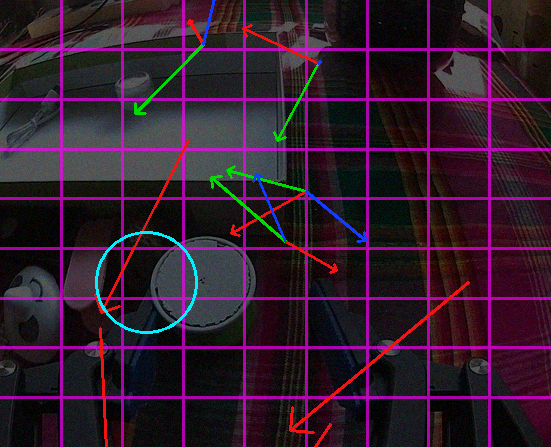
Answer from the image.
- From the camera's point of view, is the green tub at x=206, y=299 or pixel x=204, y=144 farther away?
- Looking at pixel x=204, y=144 and the green tub at x=206, y=299, the one further back is pixel x=204, y=144.
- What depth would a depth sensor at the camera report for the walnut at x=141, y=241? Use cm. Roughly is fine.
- From the viewpoint of this photo, the walnut at x=141, y=241 is 11 cm away.
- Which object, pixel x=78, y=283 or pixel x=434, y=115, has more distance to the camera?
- For pixel x=78, y=283 versus pixel x=434, y=115, the deeper object is pixel x=434, y=115.
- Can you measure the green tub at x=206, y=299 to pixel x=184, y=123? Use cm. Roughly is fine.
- The direct distance between the green tub at x=206, y=299 and pixel x=184, y=123 works out to 13 cm.
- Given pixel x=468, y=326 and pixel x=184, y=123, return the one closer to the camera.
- Of pixel x=468, y=326 and pixel x=184, y=123, the shallower in depth is pixel x=468, y=326.
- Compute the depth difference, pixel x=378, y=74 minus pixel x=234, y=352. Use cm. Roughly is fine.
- How much farther pixel x=378, y=74 is than pixel x=234, y=352 from the camera: 12 cm.
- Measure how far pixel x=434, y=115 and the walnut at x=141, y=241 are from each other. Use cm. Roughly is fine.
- The distance separating pixel x=434, y=115 and the walnut at x=141, y=241 is roughly 21 cm.
